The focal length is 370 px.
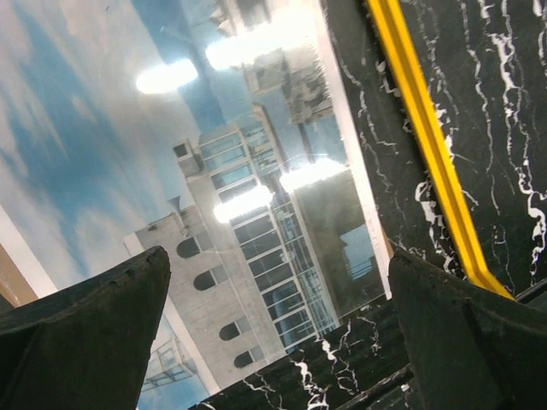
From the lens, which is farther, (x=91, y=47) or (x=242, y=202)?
(x=242, y=202)

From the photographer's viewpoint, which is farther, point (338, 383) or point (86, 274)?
point (338, 383)

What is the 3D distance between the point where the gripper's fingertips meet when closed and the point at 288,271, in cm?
21.0

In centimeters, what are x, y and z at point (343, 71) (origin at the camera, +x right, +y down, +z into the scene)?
(6.2, -11.9, 32.8)

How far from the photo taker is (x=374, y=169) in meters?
0.36

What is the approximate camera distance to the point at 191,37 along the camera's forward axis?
280mm

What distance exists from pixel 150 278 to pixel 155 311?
0.048 feet

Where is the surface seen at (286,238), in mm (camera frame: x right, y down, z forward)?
(13, 32, 346)

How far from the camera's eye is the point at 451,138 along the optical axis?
1.252 feet

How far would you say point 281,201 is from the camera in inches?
13.18

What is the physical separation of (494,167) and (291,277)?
26.3 cm

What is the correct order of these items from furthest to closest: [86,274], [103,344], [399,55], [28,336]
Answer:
[399,55]
[86,274]
[103,344]
[28,336]

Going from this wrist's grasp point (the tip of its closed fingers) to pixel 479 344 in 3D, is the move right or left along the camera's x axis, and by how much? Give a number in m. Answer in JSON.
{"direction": "right", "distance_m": 0.043}

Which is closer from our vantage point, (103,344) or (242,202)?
(103,344)

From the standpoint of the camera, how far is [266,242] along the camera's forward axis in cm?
34.0

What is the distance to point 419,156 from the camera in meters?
0.37

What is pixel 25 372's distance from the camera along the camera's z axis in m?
0.07

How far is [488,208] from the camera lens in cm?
42.1

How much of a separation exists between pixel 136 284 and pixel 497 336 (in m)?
0.10

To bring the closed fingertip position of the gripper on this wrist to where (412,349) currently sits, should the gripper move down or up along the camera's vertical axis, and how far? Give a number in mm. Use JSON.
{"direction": "down", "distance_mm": 29}

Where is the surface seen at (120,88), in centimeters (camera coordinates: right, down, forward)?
(-11.2, -8.6, 27.4)

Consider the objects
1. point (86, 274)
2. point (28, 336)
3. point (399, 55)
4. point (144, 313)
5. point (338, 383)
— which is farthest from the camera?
point (338, 383)

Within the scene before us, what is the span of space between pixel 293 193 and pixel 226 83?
4.35 inches

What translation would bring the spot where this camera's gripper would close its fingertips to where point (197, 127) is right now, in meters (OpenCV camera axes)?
(-0.062, -0.081, 0.149)

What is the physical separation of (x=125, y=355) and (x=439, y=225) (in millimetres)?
375

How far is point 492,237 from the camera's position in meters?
0.43

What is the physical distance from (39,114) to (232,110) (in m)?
0.14
